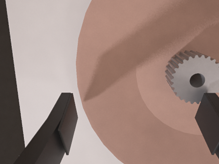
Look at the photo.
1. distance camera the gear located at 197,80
Approx. 4.6 inches
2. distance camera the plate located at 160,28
Approx. 4.7 inches
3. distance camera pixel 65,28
Approx. 5.3 inches
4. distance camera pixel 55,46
Approx. 5.5 inches
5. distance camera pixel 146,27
Approx. 4.7 inches
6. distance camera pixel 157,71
Approx. 5.1 inches
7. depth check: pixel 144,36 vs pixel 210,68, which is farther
Pixel 144,36
